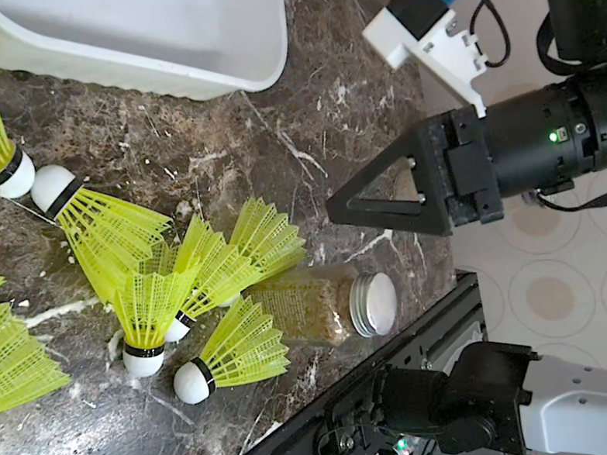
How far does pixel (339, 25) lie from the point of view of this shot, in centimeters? roughly 59.8 cm
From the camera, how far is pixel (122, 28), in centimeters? roughly 35.6 cm
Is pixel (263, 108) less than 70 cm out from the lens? yes
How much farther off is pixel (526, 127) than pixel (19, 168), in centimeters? roughly 7.3 cm
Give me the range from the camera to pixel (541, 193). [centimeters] roughly 35.5 cm
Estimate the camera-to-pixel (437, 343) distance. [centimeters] roughly 69.9 cm
